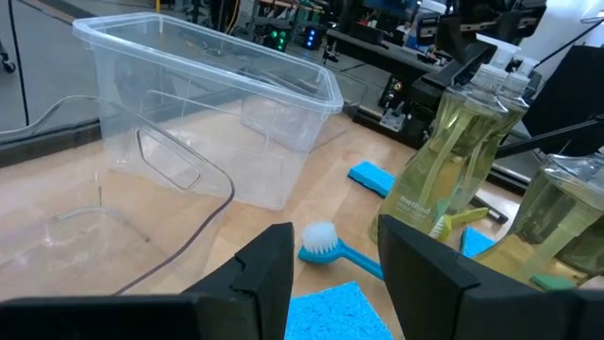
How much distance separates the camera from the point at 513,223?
177 millimetres

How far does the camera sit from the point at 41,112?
176.8 cm

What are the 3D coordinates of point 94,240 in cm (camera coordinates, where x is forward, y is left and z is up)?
(26.0, 18.0, -5.8)

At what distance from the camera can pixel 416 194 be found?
1.077 ft

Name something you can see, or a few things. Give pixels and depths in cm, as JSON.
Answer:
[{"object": "bin", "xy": [217, 113], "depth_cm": 30.4}, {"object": "blue brush", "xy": [344, 250], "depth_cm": 30.3}]

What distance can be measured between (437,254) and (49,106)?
241.5 centimetres

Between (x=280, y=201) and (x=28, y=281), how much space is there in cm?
22.8

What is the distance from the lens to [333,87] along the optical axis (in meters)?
0.359

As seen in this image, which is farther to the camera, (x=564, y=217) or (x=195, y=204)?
(x=195, y=204)

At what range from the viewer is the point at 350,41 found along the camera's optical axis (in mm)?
1113

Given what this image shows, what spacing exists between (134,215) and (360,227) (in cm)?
25.5

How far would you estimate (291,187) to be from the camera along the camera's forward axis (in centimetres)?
35.3

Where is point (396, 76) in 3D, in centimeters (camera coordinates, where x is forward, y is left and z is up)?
(108.0, -32.7, 34.3)

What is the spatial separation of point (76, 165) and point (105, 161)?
0.091 ft

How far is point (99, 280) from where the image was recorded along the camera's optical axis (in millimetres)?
230

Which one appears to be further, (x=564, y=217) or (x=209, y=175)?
(x=209, y=175)

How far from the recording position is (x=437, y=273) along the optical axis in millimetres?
66

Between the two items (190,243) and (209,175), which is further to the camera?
(209,175)
